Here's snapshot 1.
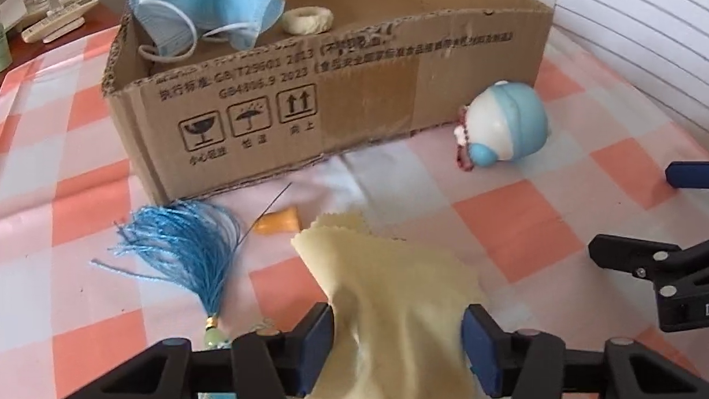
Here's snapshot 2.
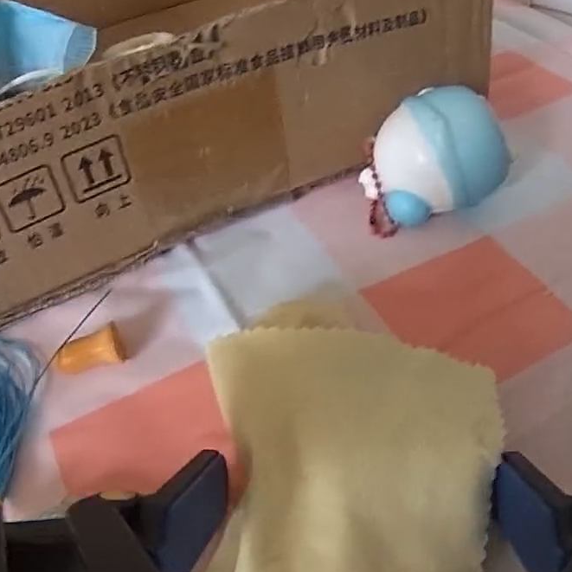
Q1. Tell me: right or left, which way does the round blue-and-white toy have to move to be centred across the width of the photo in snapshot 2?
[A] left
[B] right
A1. A

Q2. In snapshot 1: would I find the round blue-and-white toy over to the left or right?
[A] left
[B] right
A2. B

